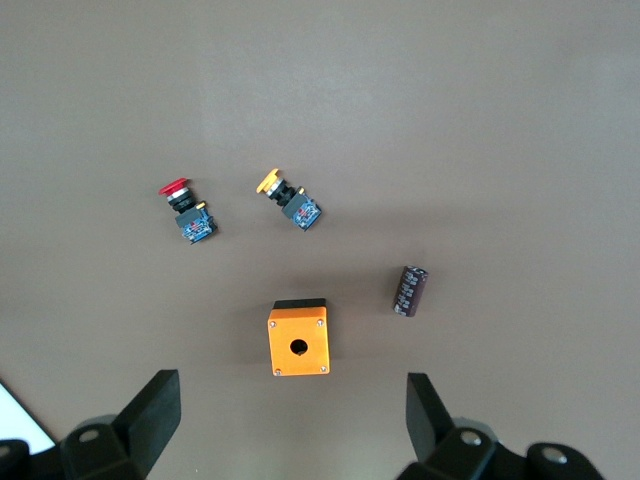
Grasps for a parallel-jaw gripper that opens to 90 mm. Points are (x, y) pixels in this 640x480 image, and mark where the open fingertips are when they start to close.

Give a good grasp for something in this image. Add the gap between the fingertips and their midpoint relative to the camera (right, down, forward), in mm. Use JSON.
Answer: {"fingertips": [[391, 283], [425, 292]], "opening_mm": 48, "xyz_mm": [115, 63, 517]}

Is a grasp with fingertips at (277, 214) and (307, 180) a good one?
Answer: Yes

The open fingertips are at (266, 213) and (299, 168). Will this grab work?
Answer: Yes

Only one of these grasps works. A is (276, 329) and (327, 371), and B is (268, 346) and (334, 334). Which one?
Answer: B

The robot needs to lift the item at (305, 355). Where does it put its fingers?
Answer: [[266, 337], [335, 333]]

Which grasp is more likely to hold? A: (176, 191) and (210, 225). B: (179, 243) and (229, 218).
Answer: B

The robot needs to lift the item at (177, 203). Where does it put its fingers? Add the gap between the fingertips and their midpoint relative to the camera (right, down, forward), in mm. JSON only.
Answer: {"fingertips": [[173, 217], [214, 199]], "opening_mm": 60, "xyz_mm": [-166, -43, 497]}

